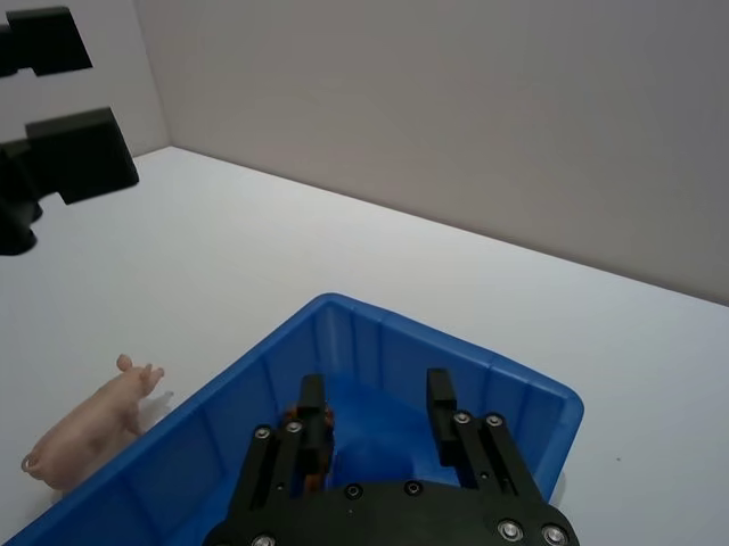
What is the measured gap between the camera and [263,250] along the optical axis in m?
0.497

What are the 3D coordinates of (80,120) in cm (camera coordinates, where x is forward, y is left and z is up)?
(10.4, 6.6, 3.6)

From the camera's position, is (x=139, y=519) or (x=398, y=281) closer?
(x=139, y=519)

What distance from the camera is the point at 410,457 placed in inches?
11.14

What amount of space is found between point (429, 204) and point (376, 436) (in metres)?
0.312

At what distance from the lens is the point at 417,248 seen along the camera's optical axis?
1.593ft

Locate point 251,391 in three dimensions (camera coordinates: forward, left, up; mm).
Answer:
(265, 66, -70)

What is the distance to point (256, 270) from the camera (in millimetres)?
468

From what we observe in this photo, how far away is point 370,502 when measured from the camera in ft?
0.355

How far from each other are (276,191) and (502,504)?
1.811ft

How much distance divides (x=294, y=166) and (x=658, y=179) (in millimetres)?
436

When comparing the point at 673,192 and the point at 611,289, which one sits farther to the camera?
the point at 611,289

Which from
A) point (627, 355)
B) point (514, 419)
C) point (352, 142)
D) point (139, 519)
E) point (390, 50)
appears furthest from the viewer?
point (352, 142)

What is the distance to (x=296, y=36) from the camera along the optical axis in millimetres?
522

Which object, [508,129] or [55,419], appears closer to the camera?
[55,419]

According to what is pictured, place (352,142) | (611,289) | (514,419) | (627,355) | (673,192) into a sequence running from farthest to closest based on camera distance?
(352,142) > (611,289) > (673,192) > (627,355) > (514,419)

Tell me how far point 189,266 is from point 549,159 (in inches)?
15.03

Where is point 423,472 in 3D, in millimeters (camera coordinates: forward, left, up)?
(275, -37, -123)

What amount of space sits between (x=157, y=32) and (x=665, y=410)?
769mm

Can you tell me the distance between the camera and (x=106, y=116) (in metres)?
0.105

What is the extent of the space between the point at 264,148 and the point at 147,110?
0.232 metres

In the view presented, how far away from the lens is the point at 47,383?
355 millimetres

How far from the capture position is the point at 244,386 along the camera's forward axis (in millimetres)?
259
